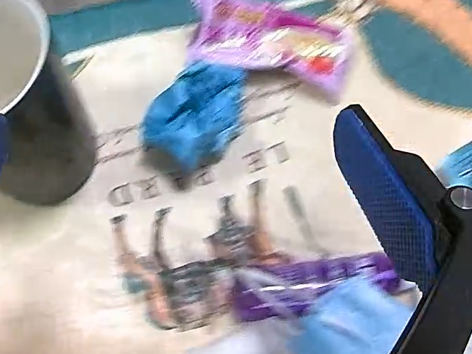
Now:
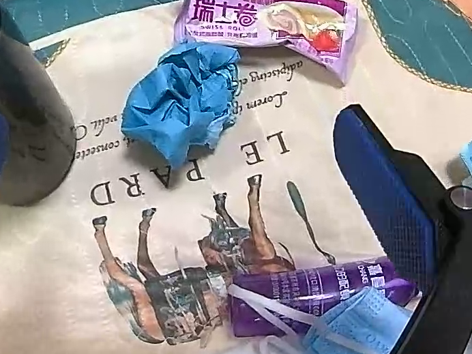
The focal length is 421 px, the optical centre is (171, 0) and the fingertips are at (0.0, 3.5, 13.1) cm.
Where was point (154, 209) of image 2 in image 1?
[168, 209]
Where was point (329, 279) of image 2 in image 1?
[324, 270]
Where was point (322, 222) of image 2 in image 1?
[318, 222]
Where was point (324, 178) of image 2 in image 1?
[320, 184]
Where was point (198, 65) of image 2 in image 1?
[210, 82]
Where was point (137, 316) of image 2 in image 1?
[151, 304]
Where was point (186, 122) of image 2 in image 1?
[199, 132]
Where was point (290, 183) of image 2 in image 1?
[290, 187]
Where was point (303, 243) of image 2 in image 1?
[301, 241]
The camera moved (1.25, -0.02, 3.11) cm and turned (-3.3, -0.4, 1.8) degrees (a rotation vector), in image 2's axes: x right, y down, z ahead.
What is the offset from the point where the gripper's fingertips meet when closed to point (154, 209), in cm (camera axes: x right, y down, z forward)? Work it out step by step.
Same point in image 1: (168, 209)
Lens distortion: noticeable, but triangulation still works here
With the camera's turn undone = (168, 209) rotated by (3.3, 0.4, -1.8) degrees = (177, 180)
Parallax in y = 180 - 209 = -29 px
Pixels from centre = 180 - 0 = 180 px
Depth = (focal length * move down - pixels from centre * move ahead) / parallax = (421 * (-0.02) - 180 * 3.11) / (-29) = (-8.42 - 559.8) / (-29) = -568.22 / (-29) = 19.6 cm
Right of the camera ≈ -0.9 cm
Down from the camera ≈ 10.7 cm
From the fingertips = (right, down, depth) - fingertips = (-0.9, 10.7, 19.6) - (0.0, 3.5, 13.1) = (-0.9, 7.2, 6.5) cm
Between the fingers? no
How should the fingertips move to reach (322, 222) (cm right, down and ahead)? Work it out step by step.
Same point in image 1: (318, 222)
Lens distortion: too large to triangulate
Depth by eye ≈ 19.0 cm
Right of the camera ≈ 8.0 cm
Down from the camera ≈ 11.8 cm
From the fingertips = (right, down, depth) - fingertips = (8.0, 11.8, 19.0) - (0.0, 3.5, 13.1) = (8.0, 8.3, 5.9) cm
Between the fingers? no
